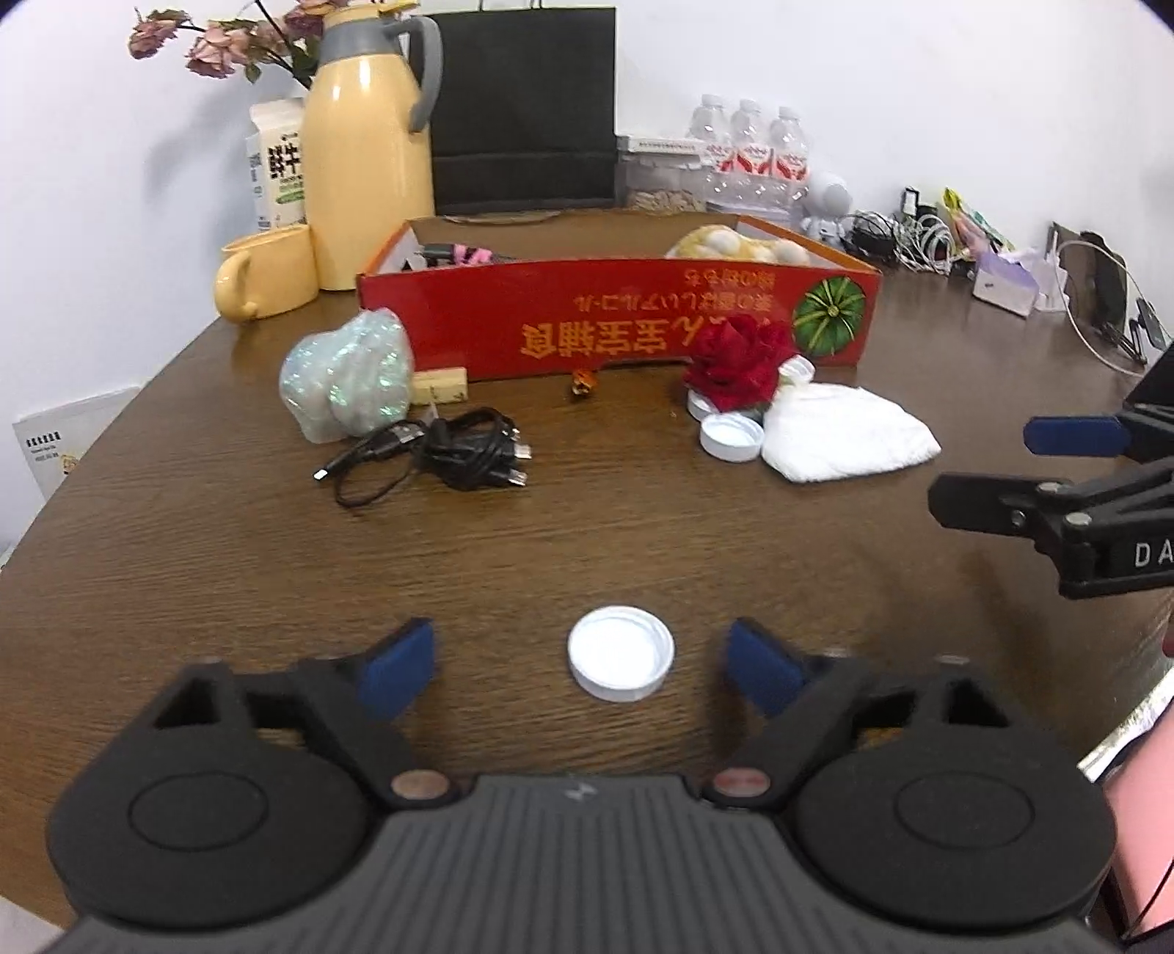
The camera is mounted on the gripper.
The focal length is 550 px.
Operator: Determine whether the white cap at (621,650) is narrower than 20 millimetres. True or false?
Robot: False
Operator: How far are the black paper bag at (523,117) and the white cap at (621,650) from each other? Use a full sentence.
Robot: Measured in 3D, the distance from the black paper bag at (523,117) to the white cap at (621,650) is 635 millimetres.
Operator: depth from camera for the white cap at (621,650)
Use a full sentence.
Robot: In camera coordinates, the white cap at (621,650) has a depth of 158 millimetres.
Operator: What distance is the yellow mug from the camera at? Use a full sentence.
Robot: The camera sees the yellow mug at a depth of 429 millimetres.
